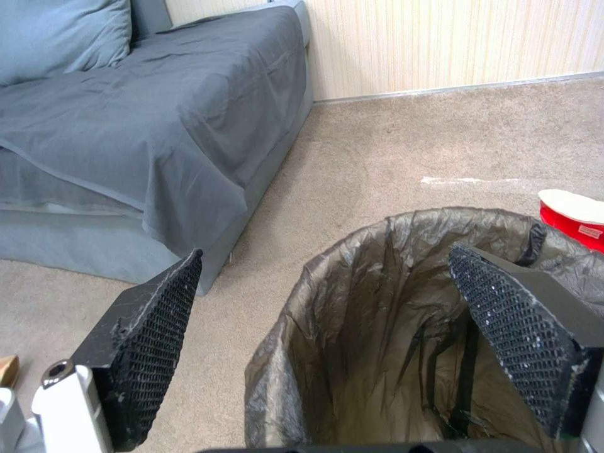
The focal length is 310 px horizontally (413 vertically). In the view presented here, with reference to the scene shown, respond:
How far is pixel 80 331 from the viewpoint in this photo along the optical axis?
0.719 m

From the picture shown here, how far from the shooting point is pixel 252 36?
0.788 meters

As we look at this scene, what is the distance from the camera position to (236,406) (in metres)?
0.520

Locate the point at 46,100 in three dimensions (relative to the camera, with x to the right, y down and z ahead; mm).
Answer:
(-654, -247, 776)

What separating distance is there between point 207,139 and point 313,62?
73.3cm

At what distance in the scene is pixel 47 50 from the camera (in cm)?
96.7

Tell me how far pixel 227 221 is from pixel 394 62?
803mm

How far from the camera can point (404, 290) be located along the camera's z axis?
311 mm

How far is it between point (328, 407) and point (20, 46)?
1312 mm

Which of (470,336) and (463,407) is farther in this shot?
(463,407)

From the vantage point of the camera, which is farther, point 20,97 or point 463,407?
point 20,97

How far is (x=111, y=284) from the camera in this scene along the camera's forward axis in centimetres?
80.5

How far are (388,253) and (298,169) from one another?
68.1 cm

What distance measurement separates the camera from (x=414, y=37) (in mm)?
1018

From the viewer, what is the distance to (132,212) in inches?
22.78

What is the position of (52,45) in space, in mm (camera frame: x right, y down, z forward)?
(-788, -437, 960)

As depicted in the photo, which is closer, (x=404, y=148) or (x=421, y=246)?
(x=421, y=246)

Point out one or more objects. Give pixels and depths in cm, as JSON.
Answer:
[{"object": "crushed red-and-white cup", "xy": [572, 218], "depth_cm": 48.9}, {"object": "black bag liner", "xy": [352, 302], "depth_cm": 30.2}]
